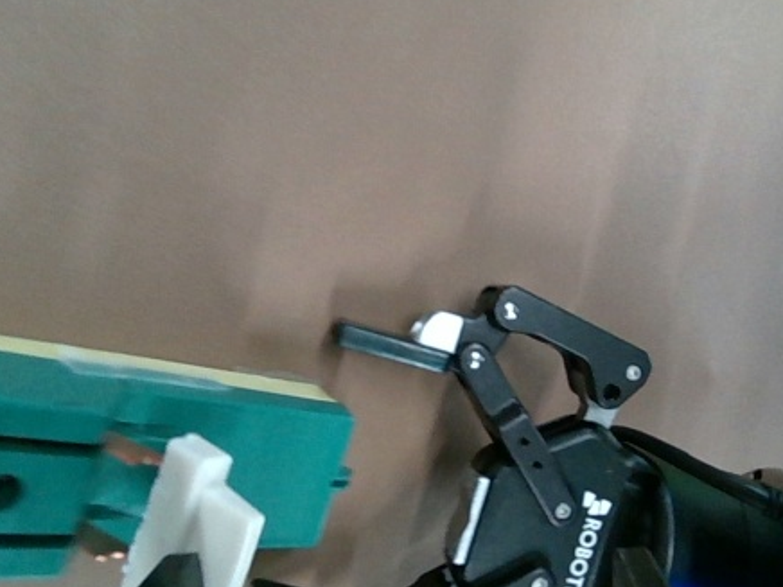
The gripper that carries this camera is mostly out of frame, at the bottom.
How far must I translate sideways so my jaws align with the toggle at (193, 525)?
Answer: left: 2 inches
